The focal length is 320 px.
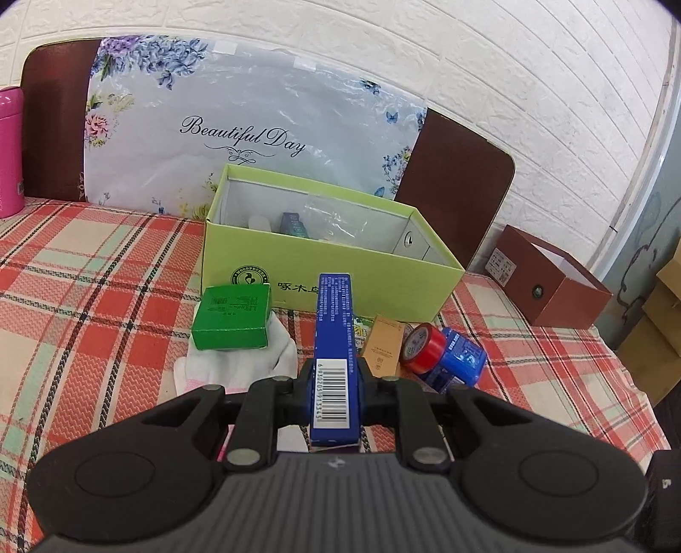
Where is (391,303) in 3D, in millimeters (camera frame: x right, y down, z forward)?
(62, 18, 350)

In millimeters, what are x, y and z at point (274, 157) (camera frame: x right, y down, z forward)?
(-84, -177, 400)

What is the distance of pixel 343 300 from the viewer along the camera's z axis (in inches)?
6.41

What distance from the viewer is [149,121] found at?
12.80 inches

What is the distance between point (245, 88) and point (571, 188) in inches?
26.99

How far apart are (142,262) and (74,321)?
0.359 ft

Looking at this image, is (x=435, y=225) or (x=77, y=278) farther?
(x=435, y=225)

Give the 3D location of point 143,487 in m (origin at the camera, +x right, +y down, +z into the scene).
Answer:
(-0.037, 0.038, 0.043)

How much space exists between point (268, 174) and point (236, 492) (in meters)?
0.39

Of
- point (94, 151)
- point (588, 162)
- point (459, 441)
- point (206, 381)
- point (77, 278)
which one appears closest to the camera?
point (459, 441)

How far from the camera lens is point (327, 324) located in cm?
14.8

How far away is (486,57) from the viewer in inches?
14.35

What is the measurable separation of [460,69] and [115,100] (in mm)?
502

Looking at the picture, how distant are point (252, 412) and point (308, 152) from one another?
0.39m

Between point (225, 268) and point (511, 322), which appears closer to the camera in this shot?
point (225, 268)

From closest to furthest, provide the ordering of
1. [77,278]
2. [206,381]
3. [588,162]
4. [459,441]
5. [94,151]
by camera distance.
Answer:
1. [459,441]
2. [206,381]
3. [77,278]
4. [94,151]
5. [588,162]

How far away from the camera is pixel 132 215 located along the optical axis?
371mm

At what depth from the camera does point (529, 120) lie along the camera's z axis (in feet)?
1.45

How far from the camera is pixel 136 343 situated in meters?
0.23

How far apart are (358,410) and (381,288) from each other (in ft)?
0.76

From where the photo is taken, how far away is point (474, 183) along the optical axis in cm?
48.1

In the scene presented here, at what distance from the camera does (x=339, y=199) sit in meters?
0.42

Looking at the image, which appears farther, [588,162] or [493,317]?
[588,162]
